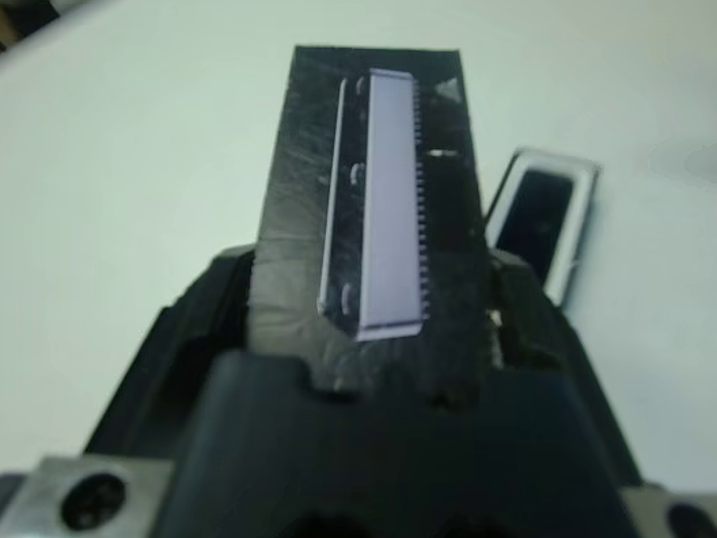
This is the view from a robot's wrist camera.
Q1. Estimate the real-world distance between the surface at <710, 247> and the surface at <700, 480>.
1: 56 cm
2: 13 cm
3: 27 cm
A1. 2

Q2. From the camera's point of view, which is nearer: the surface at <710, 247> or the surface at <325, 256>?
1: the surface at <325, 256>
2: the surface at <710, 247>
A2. 1

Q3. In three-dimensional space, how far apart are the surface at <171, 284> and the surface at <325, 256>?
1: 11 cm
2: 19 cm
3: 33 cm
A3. 2

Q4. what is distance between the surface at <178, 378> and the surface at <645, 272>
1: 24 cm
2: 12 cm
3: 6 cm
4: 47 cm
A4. 1

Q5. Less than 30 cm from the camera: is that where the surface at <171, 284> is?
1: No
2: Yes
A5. 2

